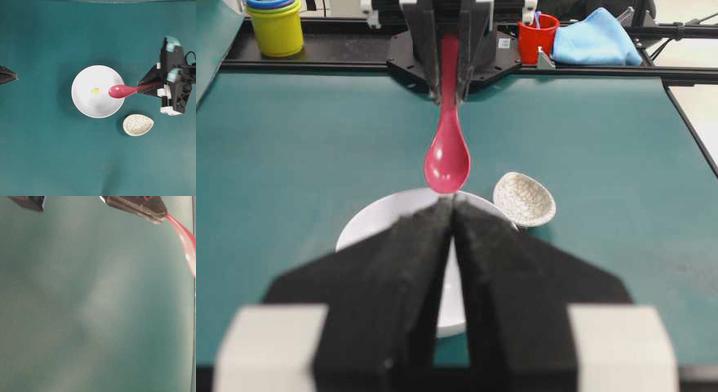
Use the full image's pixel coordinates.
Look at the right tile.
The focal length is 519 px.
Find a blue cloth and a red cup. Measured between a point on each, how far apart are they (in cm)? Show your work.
Blue cloth: pixel (598, 39), depth ~ 78.3 cm
Red cup: pixel (538, 37), depth ~ 74.7 cm
Offset in the image plane ~ 9.8 cm
Depth offset = 78.3 - 74.7 = 3.6 cm
Total distance = sqrt(offset in the image plane**2 + depth offset**2) = sqrt(9.8**2 + 3.6**2) = 10.4 cm
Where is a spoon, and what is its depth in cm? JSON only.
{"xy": [447, 159], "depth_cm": 33.2}
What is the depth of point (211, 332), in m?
0.407
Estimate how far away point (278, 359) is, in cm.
5.5
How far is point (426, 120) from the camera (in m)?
0.646
